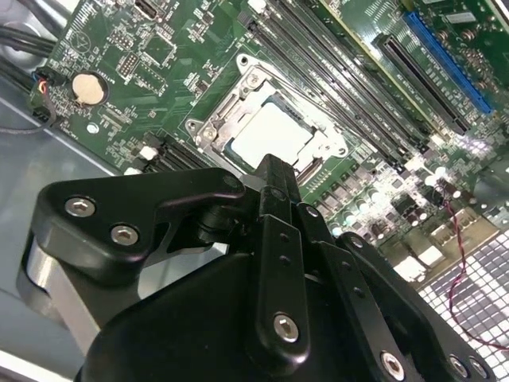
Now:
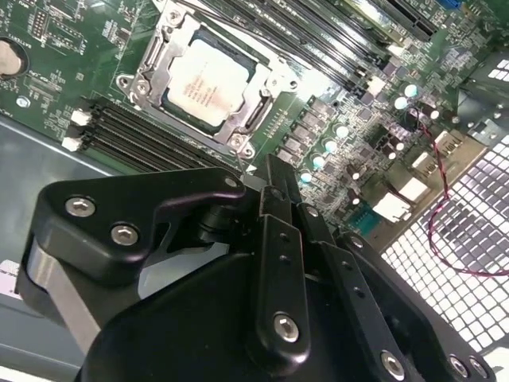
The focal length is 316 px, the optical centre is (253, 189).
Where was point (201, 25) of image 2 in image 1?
[276, 92]
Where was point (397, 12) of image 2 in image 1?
[441, 107]
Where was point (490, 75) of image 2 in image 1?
[507, 170]
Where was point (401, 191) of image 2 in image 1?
[420, 256]
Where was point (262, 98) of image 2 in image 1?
[314, 159]
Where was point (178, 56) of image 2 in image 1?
[249, 113]
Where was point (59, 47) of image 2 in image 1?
[140, 87]
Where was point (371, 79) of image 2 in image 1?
[410, 158]
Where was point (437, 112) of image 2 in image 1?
[459, 192]
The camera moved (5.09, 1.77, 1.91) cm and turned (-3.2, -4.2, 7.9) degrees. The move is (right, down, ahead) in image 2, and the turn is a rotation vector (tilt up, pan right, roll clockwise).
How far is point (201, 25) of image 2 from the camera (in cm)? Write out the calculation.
Match in image 1: (276, 92)
Lens distortion: small
Without the rotation = (276, 92) rotated by (3.2, 4.2, -7.9) degrees = (285, 68)
Shift in x = 285 − 201 = 84 px
Pixels from centre = 285 − 253 = 32 px
Depth = (focal length × move right − pixels from centre × move ahead) ÷ shift = (316 × 5.09 − 32 × 1.91) ÷ 84 = (1608.44 − 61.12) ÷ 84 = 1547.32 ÷ 84 = 18.4 cm
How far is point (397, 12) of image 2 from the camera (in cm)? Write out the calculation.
Match in image 1: (441, 107)
Lens distortion: small
Without the rotation = (441, 107) rotated by (3.2, 4.2, -7.9) degrees = (462, 55)
Shift in x = 462 − 397 = 65 px
Pixels from centre = 462 − 253 = 209 px
Depth = (focal length × move right − pixels from centre × move ahead) ÷ shift = (316 × 5.09 − 209 × 1.91) ÷ 65 = (1608.44 − 399.19) ÷ 65 = 1209.25 ÷ 65 = 18.6 cm
